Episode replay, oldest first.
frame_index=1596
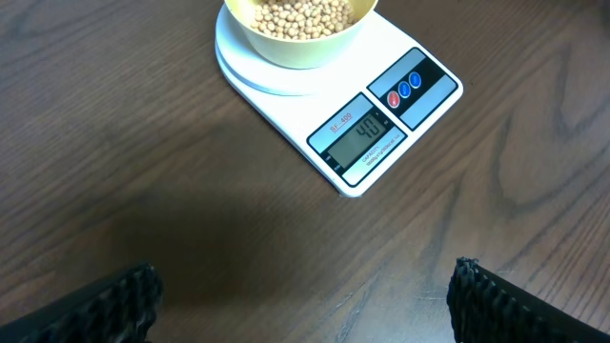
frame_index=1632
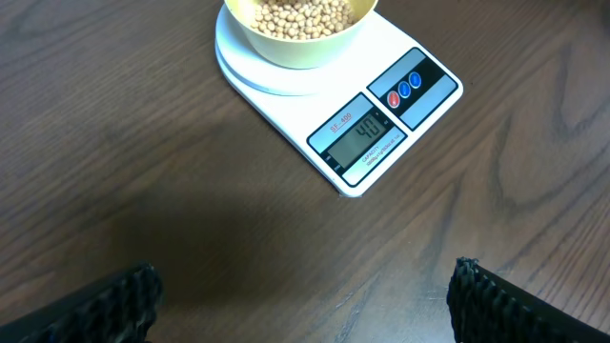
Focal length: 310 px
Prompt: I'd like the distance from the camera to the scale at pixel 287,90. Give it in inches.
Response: 10.0

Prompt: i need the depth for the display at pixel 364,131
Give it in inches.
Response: 10.0

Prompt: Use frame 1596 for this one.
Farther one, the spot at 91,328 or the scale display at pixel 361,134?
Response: scale display at pixel 361,134

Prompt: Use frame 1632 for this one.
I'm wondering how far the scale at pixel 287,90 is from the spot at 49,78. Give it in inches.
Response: 9.5

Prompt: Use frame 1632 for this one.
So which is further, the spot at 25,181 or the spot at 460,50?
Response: spot at 460,50

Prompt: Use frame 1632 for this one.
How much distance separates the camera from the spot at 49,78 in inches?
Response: 11.8

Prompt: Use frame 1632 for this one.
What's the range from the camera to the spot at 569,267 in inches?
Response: 9.1

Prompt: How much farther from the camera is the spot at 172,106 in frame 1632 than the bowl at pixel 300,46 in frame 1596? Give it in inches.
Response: 3.0

